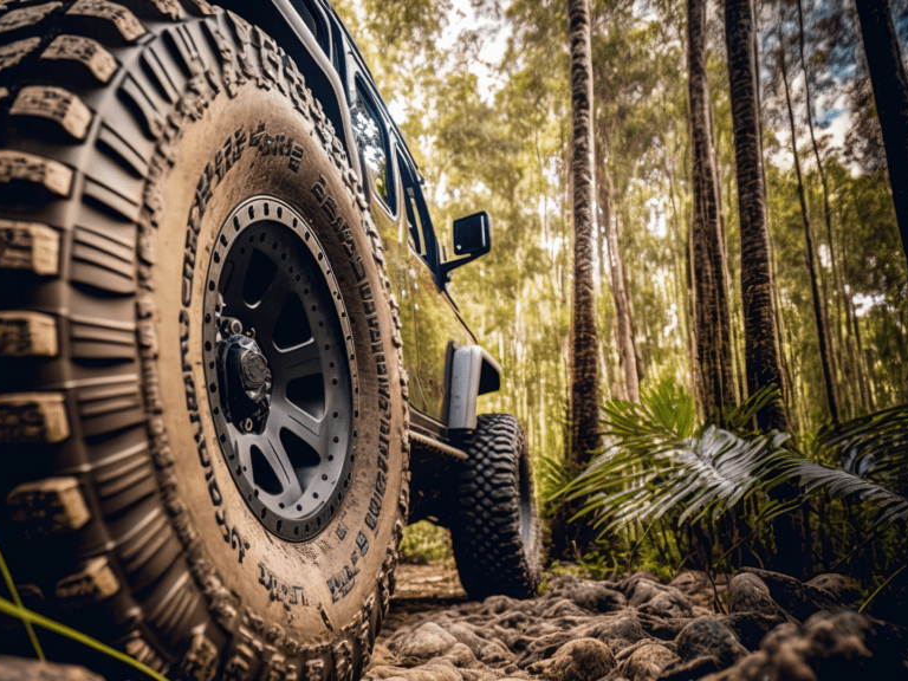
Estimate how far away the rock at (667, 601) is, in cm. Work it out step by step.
Endpoints: (636, 606), (691, 610)
True span ≈ 20.9 cm
Span in the image = √((691 - 636)² + (610 - 606)²) = 55 px
Focal length ≈ 590 px
Depth = focal length · true span / span in the image = 590 · 20.9 / 55 = 224.2 cm
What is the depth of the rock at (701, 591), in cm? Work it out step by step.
Endpoints: (670, 581), (725, 603)
True span ≈ 28.2 cm
Span in the image = √((725 - 670)² + (603 - 581)²) = 59 px
Depth = focal length · true span / span in the image = 590 · 28.2 / 59 = 282.0 cm
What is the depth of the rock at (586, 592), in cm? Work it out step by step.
Endpoints: (549, 583), (626, 605)
True span ≈ 35.2 cm
Span in the image = √((626 - 549)² + (605 - 583)²) = 80 px
Depth = focal length · true span / span in the image = 590 · 35.2 / 80 = 259.6 cm
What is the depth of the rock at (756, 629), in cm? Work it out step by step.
Endpoints: (721, 620), (787, 620)
True span ≈ 14.5 cm
Span in the image = 787 - 721 = 66 px
Depth = focal length · true span / span in the image = 590 · 14.5 / 66 = 129.6 cm
